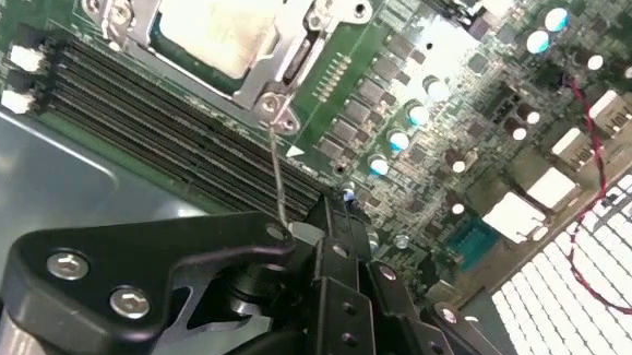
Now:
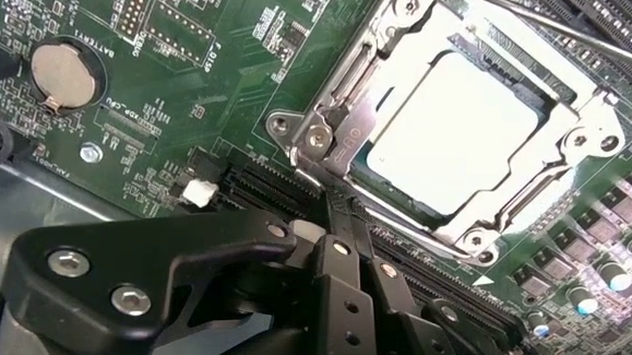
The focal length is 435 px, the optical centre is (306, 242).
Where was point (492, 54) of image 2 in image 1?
out of view
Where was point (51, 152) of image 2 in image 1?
out of view
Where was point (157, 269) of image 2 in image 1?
on the gripper
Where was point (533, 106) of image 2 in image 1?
out of view
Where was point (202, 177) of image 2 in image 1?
[27, 45]
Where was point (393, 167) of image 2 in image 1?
[183, 35]
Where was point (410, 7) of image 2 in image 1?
out of view
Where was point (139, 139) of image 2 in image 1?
out of view
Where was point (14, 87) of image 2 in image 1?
out of view
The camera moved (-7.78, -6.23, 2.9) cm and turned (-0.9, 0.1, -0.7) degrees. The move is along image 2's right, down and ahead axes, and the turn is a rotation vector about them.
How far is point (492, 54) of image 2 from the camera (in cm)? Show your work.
Match in image 1: out of view, so can't triangulate
Depth ≈ 12.7 cm
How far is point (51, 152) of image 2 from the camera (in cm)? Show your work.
Match in image 1: out of view, so can't triangulate
Depth ≈ 15.6 cm
